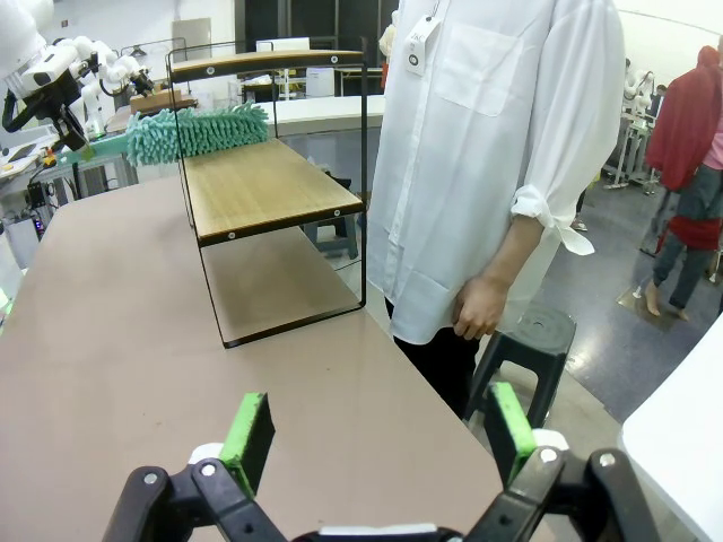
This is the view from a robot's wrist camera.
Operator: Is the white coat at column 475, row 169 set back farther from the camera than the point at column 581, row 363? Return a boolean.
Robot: false
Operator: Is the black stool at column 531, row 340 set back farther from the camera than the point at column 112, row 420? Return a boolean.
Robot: true
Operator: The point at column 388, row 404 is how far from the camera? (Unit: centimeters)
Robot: about 44.0 centimeters
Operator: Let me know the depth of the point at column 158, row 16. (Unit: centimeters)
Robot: about 394.2 centimeters
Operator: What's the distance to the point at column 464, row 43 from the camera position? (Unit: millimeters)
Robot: about 519 millimeters
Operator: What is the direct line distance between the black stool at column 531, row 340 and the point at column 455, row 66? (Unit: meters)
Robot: about 0.922 meters
